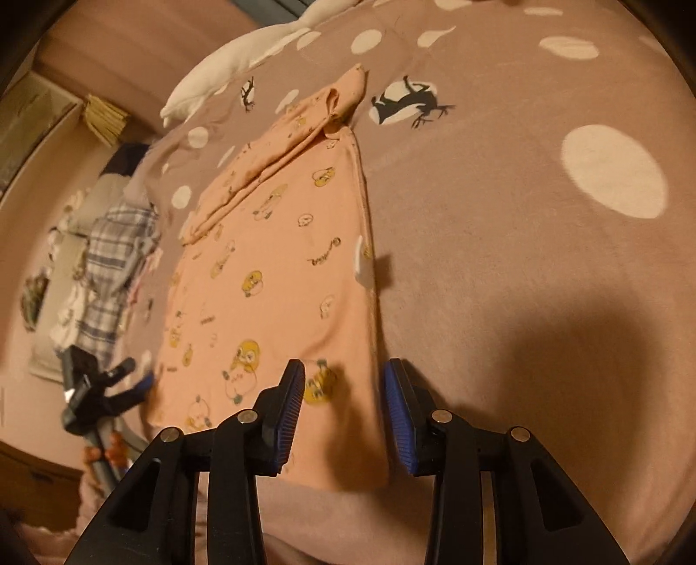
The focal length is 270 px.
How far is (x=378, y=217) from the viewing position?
0.487 ft

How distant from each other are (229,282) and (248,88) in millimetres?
572

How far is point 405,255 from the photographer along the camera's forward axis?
12.8 cm

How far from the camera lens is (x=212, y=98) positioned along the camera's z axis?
0.52 m

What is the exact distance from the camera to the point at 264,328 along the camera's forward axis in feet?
0.56

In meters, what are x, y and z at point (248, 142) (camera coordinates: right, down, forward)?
(-0.199, -0.313, 0.445)

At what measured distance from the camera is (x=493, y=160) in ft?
0.37

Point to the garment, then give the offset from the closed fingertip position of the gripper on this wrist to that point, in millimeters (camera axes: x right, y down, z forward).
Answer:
(278, 269), offset (-51, -58, 60)

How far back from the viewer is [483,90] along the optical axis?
0.439 ft

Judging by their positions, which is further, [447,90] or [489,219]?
[447,90]

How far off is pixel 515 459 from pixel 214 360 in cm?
21.3

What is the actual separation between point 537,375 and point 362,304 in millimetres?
82

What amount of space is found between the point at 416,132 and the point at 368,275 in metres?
0.11

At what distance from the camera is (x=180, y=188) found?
0.59 metres

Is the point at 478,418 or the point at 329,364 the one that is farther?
the point at 329,364

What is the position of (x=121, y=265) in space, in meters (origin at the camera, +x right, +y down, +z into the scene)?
(-0.869, -0.129, 0.753)

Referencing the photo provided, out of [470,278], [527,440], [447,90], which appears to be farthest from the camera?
[447,90]

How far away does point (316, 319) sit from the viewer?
144 millimetres
